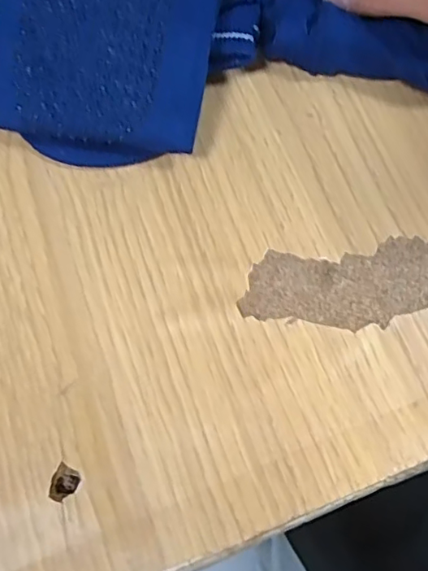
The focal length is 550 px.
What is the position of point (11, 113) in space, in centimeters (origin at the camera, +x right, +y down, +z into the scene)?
(-7.8, -6.7, 22.5)

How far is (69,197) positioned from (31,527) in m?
0.122

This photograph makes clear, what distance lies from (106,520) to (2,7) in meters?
0.193

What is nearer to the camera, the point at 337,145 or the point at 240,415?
the point at 240,415

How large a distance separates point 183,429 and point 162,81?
131mm

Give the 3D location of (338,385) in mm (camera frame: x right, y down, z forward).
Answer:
(45, 36, 195)

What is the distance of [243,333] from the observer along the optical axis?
0.666ft

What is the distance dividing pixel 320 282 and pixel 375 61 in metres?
0.101

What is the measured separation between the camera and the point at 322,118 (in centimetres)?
23.8

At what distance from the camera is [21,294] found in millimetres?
214

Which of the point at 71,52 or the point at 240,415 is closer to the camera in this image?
the point at 240,415

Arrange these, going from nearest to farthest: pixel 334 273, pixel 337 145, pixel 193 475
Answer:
pixel 193 475 → pixel 334 273 → pixel 337 145

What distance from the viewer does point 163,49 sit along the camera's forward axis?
0.713 feet

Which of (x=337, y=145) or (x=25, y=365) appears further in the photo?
(x=337, y=145)

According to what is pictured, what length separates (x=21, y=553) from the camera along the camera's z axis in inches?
7.09

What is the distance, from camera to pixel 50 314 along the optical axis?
0.691 ft

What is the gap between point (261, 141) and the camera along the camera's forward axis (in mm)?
237

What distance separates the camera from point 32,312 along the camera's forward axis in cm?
21.1

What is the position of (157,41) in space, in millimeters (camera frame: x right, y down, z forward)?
(-21, -94, 217)

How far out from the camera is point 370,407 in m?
0.191

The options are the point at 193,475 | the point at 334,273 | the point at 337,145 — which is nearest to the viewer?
the point at 193,475

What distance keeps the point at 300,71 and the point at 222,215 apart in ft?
0.259
